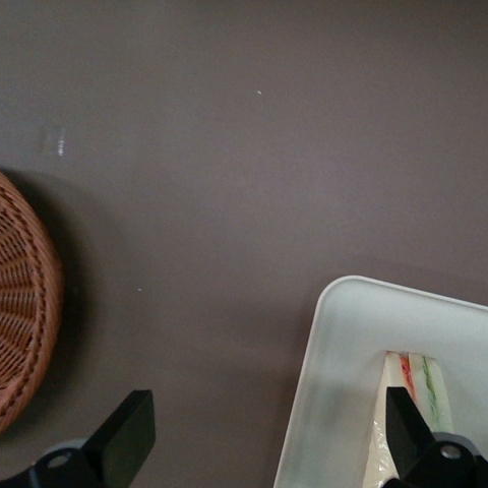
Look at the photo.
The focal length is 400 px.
Check which is nearer my gripper tips — the basket at <4, 315> or the sandwich at <421, 382>.

the sandwich

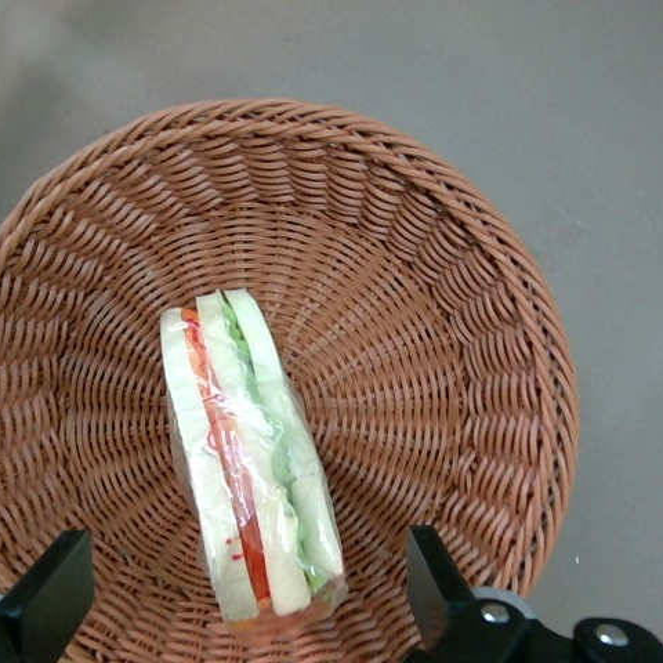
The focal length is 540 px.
Check which is nearer my gripper tips — the sandwich or the round reddish-brown wicker basket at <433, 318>.

the sandwich

